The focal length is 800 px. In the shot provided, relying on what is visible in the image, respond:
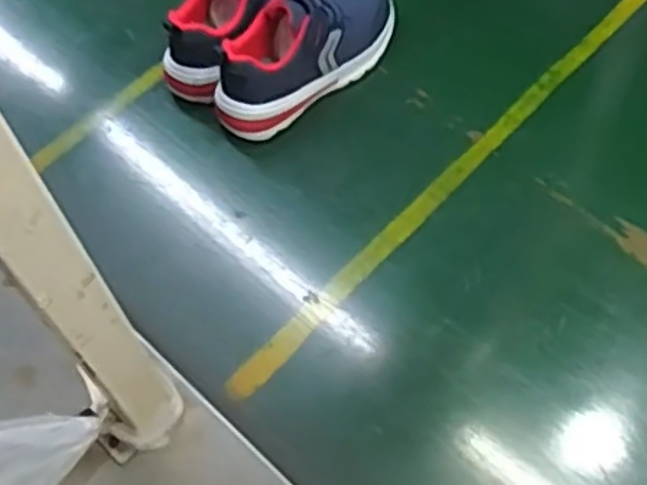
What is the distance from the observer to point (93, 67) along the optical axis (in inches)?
38.55

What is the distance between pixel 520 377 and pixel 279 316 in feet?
0.752

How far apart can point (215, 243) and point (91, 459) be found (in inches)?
9.70

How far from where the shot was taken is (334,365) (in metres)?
0.754

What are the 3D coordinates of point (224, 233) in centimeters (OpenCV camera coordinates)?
(-10.3, -1.1, 83.0)

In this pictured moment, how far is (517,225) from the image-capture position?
0.802m

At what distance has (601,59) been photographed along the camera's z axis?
1.194m

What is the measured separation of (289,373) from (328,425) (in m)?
0.059

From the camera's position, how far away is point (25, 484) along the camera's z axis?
0.654 m

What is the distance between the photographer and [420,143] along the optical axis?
885mm

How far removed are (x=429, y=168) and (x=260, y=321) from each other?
0.822 ft

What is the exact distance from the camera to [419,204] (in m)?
0.831

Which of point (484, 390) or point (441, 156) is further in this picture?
point (441, 156)

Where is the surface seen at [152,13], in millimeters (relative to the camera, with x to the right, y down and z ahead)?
(-217, -290, 993)

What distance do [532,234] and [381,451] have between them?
257mm

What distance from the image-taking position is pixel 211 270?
0.801 meters

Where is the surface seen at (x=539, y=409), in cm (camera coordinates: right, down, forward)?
(18.9, 14.5, 72.2)

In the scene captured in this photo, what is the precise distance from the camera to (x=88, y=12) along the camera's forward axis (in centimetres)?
101.4

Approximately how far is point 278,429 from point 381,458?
0.308ft
